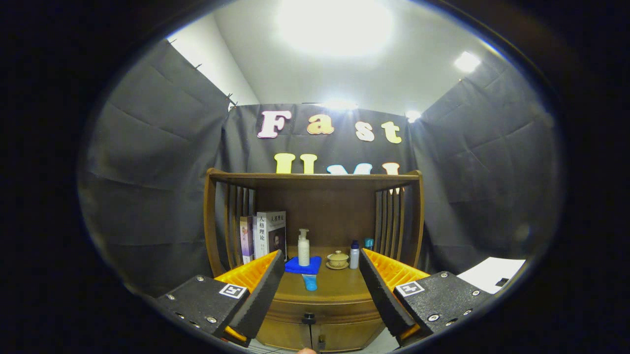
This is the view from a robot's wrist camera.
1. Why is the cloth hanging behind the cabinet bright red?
The cloth behind the cabinet is actually black, not red.
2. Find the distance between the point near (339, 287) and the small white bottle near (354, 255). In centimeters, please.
I'd say 16.5 cm.
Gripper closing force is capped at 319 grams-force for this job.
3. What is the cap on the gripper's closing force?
319 grams-force
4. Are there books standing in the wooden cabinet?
Yes, on the left side.
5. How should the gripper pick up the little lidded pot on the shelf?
Grip it gently around the body and keep it level so the lid doesn't slide off.
